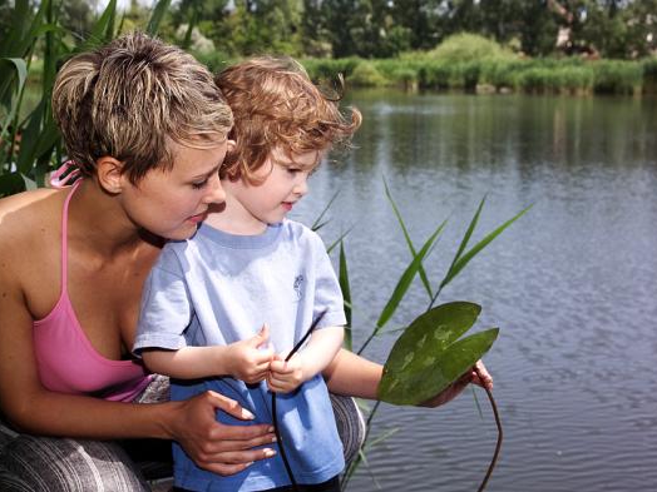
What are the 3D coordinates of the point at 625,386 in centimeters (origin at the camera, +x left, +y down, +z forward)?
(-100, 47, 430)

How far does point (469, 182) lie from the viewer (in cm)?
939

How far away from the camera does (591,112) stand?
18253 millimetres

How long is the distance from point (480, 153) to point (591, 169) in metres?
1.38

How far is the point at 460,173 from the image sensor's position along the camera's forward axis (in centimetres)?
994

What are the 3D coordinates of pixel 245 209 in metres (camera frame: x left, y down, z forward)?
(0.09, -0.04, 1.44)

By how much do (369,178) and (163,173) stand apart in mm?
7999

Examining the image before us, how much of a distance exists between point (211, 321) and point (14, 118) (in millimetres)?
823

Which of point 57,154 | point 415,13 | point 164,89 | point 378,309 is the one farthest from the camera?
point 415,13

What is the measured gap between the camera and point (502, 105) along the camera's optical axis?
66.4 feet

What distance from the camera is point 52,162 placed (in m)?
2.15

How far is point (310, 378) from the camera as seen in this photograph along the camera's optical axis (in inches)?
56.3

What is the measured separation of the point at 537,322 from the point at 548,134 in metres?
9.04

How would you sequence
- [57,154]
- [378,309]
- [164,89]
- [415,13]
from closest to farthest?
[164,89]
[57,154]
[378,309]
[415,13]

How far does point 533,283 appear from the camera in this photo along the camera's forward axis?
18.8 feet

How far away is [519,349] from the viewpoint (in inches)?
179

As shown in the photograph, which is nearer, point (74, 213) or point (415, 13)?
point (74, 213)

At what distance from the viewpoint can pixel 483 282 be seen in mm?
5669

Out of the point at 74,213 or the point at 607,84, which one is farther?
the point at 607,84

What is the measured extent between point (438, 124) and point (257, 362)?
1402 cm

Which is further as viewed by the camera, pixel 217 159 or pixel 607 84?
pixel 607 84

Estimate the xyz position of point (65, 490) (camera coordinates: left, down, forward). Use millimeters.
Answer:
(290, 270, 1398)

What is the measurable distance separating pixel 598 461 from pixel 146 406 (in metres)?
2.38
